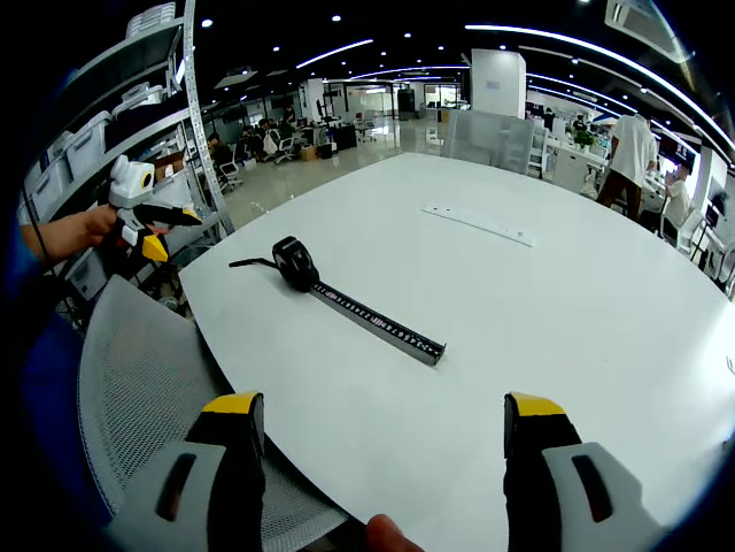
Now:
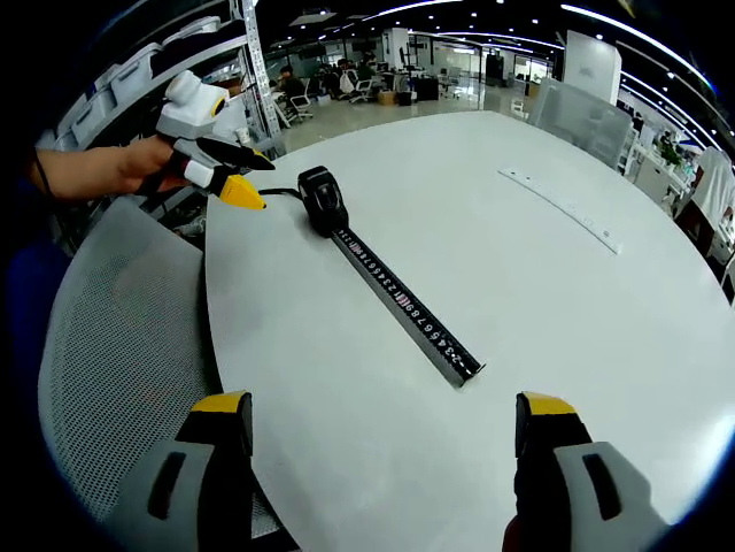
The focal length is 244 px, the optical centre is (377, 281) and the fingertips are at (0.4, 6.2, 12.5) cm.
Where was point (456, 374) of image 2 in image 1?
[428, 356]
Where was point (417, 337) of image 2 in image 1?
[395, 342]
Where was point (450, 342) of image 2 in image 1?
[418, 338]
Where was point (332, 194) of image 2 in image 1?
[305, 258]
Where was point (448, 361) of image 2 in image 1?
[421, 350]
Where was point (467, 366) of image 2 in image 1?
[435, 349]
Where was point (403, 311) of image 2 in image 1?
[381, 328]
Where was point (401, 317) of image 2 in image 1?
[379, 333]
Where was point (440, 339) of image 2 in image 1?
[411, 338]
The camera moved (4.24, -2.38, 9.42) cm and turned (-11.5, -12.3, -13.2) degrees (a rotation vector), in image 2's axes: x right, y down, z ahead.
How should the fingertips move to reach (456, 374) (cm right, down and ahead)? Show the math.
In image 1: (428, 356)
Lens distortion: small
With the camera's turn undone = (428, 356) rotated by (11.5, 12.3, 13.2) degrees = (468, 324)
Disparity in y = 324 - 374 = -50 px
Pixels from centre = 324 - 281 = 43 px
Depth = (focal length · move down - pixels from centre · move ahead) / disparity = (244 · (-2.38) - 43 · 9.42) / (-50) = (-580.72 - 405.06) / (-50) = -985.78 / (-50) = 19.7 cm
Right of the camera ≈ 7.0 cm
Down from the camera ≈ 8.2 cm
Offset = (right, down, depth) - fingertips = (7.0, 8.2, 19.7) - (0.4, 6.2, 12.5) = (6.6, 2.0, 7.2) cm
Would the fingertips close on that exact spot? no
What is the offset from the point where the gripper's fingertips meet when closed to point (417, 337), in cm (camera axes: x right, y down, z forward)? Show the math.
In image 1: (395, 342)
Lens distortion: small
With the camera's turn undone = (395, 342) rotated by (11.5, 12.3, 13.2) degrees = (439, 302)
Disparity in y = 302 - 337 = -35 px
Pixels from centre = 302 - 281 = 21 px
Depth = (focal length · move down - pixels from centre · move ahead) / disparity = (244 · (-2.38) - 21 · 9.42) / (-35) = (-580.72 - 197.82) / (-35) = -778.54 / (-35) = 22.2 cm
Right of the camera = (x - centre x) · depth / focal length = (417 - 377) · 22.2 / 244 = 3.6 cm
Down from the camera = (y - centre y) · depth / focal length = (337 - 281) · 22.2 / 244 = 5.1 cm
Offset = (right, down, depth) - fingertips = (3.6, 5.1, 22.2) - (0.4, 6.2, 12.5) = (3.2, -1.1, 9.7) cm
Would the fingertips close on that exact spot? no
